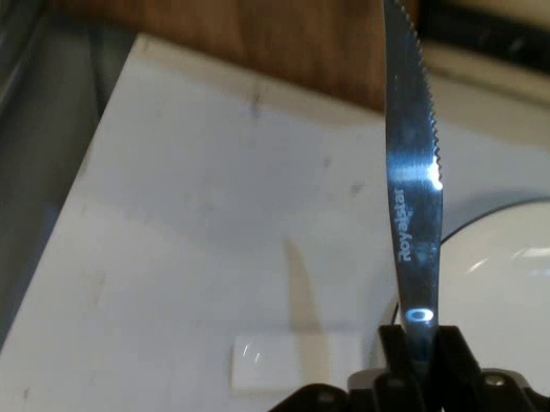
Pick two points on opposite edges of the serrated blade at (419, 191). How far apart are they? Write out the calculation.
Real size ≈ 1.4 cm
Opposite edges: (388, 193), (442, 190)
Apparent size = sqrt((442 - 388)^2 + (193 - 190)^2) = 54 px
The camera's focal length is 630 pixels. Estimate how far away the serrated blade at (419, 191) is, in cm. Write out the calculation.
Depth = focal length * real size / apparent size = 630 * 1.4 / 54 = 16.3 cm
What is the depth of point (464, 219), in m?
0.390
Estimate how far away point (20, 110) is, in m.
0.457
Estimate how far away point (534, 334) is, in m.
0.356
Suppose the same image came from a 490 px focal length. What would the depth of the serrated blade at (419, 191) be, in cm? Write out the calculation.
Depth = focal length * real size / apparent size = 490 * 1.4 / 54 = 12.7 cm
